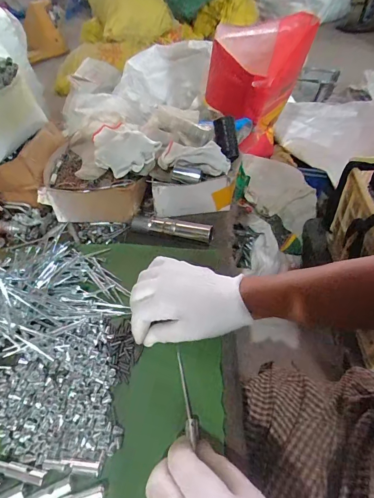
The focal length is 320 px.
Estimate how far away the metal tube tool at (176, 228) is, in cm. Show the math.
Opposite edges: (131, 220), (212, 235)
True span across the view ≈ 12.0 cm
Span in the image = √((212 − 131)² + (235 − 220)²) = 82 px
Depth = focal length × true span / span in the image = 320 × 12.0 / 82 = 46.8 cm
